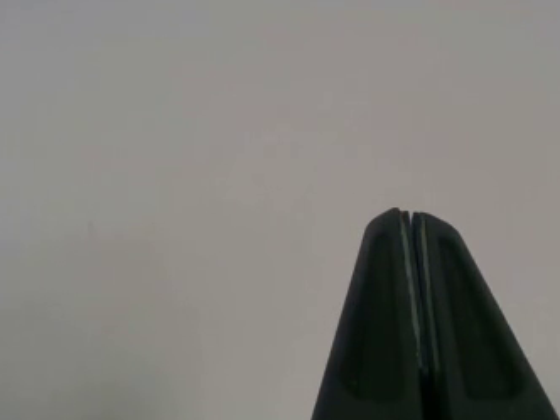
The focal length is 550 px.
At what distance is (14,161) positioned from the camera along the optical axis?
442 mm

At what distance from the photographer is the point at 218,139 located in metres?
0.41

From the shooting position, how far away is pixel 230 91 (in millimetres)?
426

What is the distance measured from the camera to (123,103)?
43.9 cm

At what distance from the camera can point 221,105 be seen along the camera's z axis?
0.42 meters

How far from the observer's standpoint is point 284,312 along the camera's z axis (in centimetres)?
29.9

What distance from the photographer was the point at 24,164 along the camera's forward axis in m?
0.43

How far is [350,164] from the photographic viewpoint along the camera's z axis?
366 millimetres

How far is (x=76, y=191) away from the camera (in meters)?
0.40
